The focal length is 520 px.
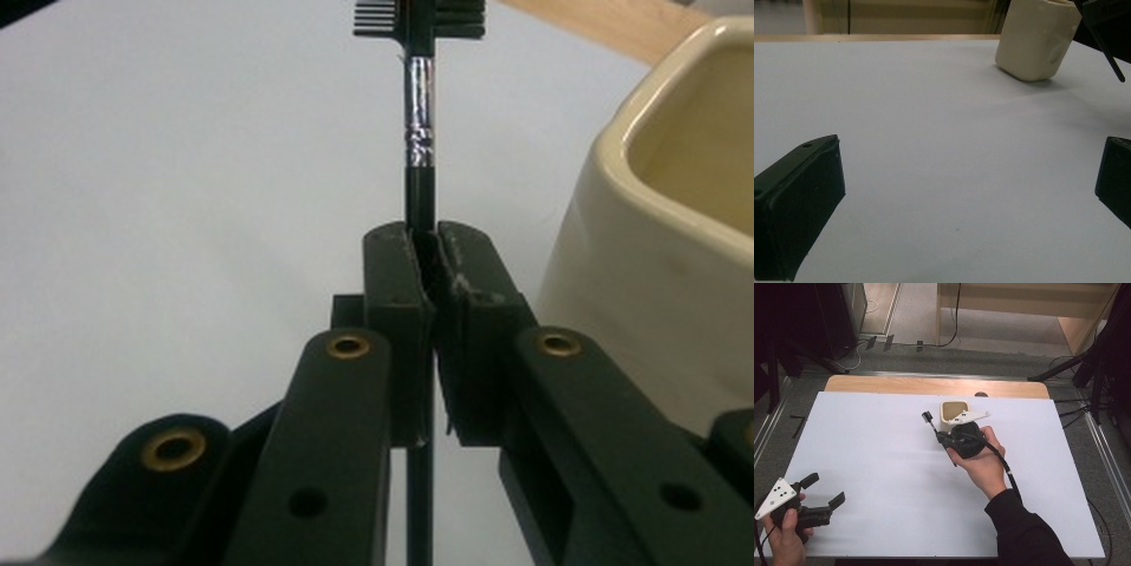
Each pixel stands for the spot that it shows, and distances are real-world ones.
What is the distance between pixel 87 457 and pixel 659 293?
20.7 centimetres

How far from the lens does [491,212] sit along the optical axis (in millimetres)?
245

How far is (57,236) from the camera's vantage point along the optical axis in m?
0.263

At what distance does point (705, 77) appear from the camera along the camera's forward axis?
0.480ft

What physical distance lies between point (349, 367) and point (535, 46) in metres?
0.299

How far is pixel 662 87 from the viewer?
4.94 inches

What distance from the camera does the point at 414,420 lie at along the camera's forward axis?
0.275 feet

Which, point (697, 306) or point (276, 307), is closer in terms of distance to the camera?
point (697, 306)

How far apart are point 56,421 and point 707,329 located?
0.756 ft

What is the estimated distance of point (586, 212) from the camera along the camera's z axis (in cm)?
12.5

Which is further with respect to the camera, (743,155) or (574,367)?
(743,155)

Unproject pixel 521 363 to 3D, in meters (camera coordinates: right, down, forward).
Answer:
(0.020, 0.011, 0.071)

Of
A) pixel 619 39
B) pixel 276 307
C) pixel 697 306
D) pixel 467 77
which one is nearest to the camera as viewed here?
pixel 697 306

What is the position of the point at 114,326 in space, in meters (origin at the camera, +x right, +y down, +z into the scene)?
(-0.116, 0.020, 0.231)

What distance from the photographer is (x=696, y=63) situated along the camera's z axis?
134 millimetres

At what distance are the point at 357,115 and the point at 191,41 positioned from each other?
0.138 m

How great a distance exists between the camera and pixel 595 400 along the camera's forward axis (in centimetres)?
6.2

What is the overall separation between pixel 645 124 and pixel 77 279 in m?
0.244

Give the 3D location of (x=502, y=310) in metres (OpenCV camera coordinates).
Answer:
(0.019, 0.004, 0.080)

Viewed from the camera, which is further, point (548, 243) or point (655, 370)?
point (548, 243)

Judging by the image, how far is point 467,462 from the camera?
186mm

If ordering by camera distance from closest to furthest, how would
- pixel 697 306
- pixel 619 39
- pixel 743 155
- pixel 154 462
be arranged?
pixel 154 462 < pixel 697 306 < pixel 743 155 < pixel 619 39

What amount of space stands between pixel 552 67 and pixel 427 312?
0.263m
